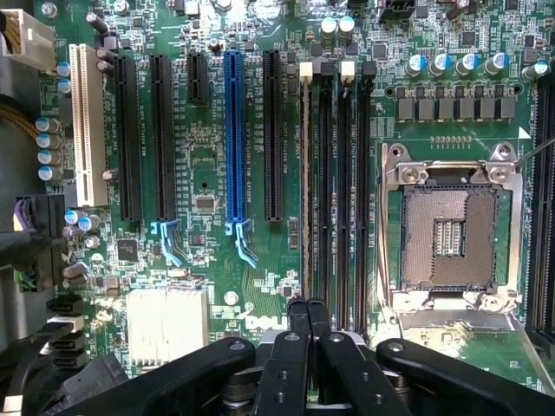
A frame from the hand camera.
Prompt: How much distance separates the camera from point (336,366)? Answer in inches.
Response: around 3.6in

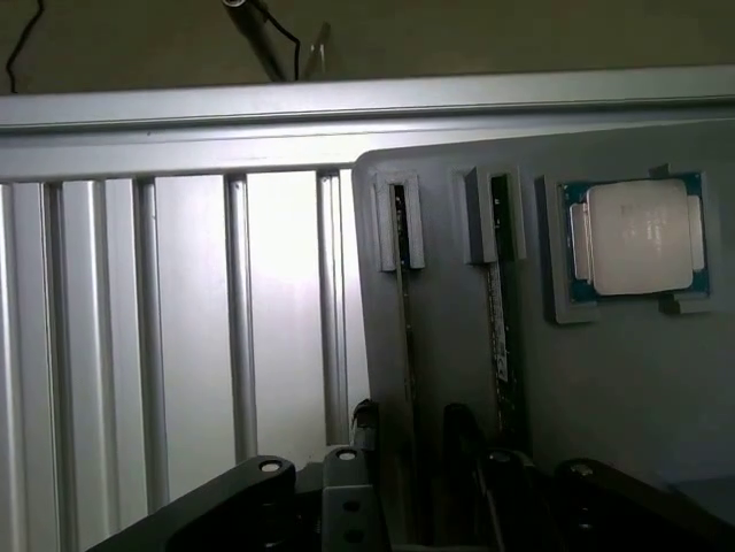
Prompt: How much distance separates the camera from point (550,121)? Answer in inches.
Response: around 7.5in

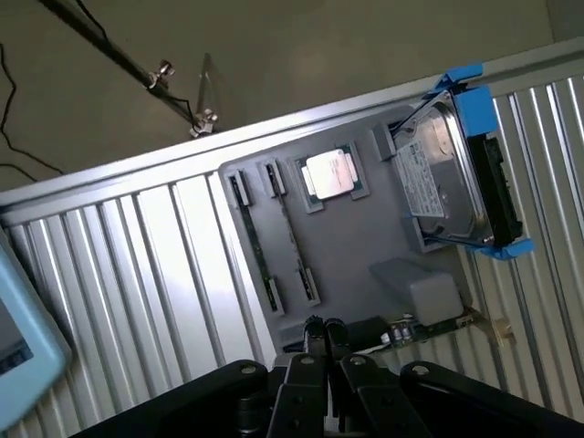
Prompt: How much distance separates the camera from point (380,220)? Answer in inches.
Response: around 14.1in

